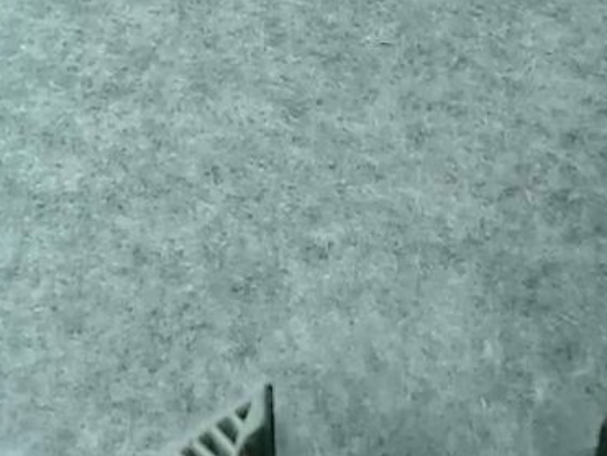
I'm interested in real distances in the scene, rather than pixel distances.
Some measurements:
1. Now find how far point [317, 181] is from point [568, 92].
Approx. 0.084m
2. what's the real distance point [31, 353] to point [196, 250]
Approx. 0.048m
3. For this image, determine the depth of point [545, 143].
Approx. 0.221m
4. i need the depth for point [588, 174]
Approx. 0.218m
